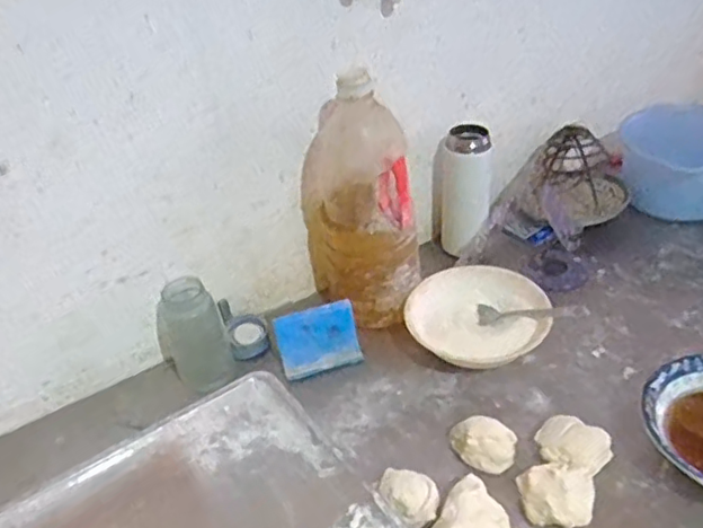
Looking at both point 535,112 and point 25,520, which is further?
point 535,112

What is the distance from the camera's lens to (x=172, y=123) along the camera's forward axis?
732mm

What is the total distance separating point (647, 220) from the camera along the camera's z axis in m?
1.030

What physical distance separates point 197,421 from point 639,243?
26.34 inches

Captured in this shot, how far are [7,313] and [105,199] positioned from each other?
0.555 ft

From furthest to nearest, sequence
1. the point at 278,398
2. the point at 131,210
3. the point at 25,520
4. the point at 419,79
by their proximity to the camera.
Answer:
the point at 419,79
the point at 131,210
the point at 278,398
the point at 25,520

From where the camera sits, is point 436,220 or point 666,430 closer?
point 666,430

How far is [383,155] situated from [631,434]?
0.394 meters

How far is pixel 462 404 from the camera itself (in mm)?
774

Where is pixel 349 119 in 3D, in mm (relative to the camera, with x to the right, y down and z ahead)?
(-2, -155, 728)

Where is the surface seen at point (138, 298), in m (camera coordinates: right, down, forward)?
(-0.257, 0.041, 0.817)

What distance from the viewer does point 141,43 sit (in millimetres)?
674

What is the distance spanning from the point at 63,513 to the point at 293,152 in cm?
46.7

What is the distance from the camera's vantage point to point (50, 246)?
73.1cm

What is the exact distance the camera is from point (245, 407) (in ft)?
2.174

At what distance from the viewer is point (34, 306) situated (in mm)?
759

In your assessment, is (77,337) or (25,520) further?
(77,337)

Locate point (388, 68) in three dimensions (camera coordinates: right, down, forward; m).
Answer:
(0.046, -0.243, 0.848)

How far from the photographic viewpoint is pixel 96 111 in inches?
26.96

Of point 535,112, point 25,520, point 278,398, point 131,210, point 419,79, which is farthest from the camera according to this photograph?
point 535,112

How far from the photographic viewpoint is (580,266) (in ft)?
3.073

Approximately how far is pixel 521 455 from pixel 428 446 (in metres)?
0.097

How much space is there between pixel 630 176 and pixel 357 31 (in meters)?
0.496
